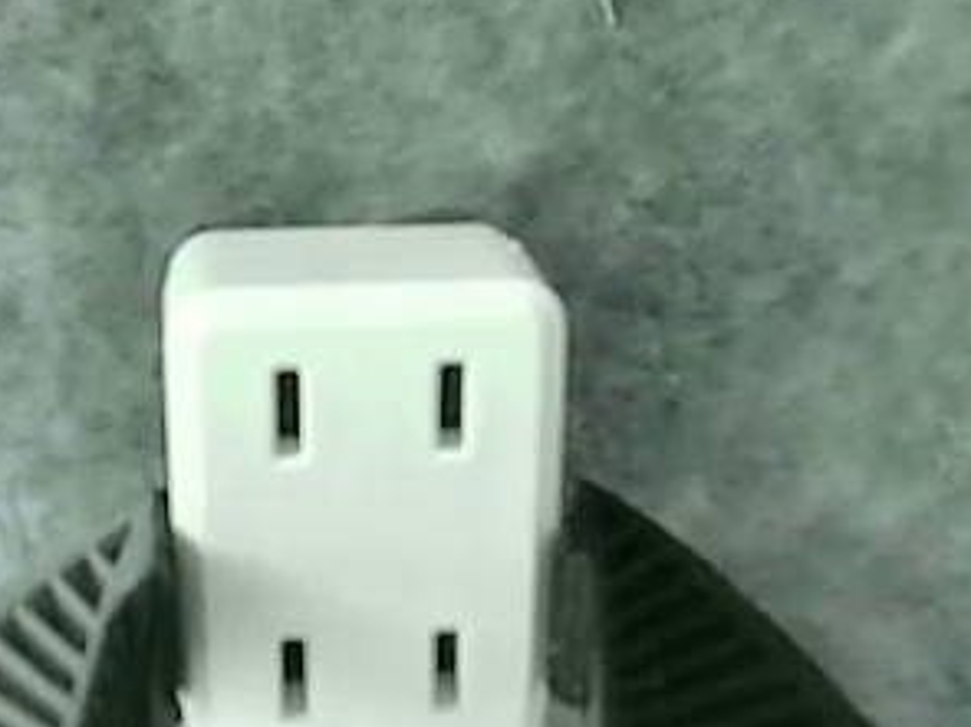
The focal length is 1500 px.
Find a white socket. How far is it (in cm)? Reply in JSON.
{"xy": [367, 370], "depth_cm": 10.1}
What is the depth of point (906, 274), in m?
0.119
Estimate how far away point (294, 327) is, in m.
0.100
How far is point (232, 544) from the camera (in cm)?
10.5
